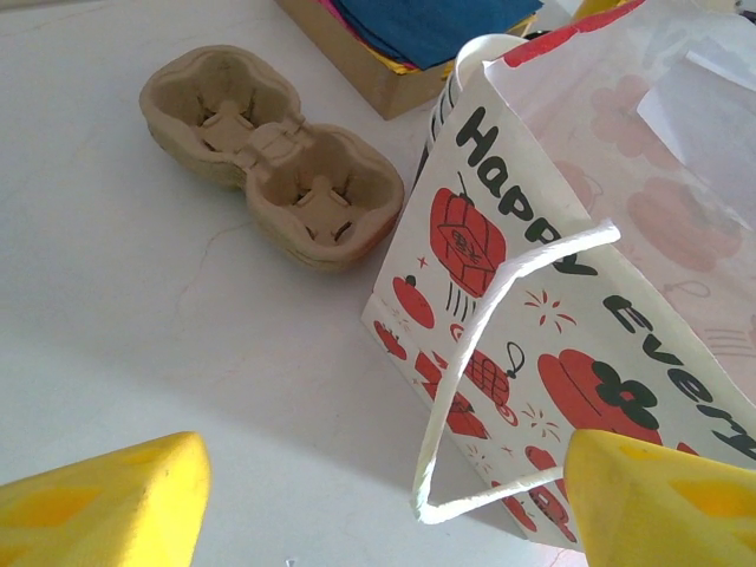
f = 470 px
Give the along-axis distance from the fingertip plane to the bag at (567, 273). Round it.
7 centimeters

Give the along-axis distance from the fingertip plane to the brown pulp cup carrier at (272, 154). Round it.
28 centimeters

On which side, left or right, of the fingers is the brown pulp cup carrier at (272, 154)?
Left

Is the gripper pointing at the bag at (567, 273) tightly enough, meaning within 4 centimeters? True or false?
False

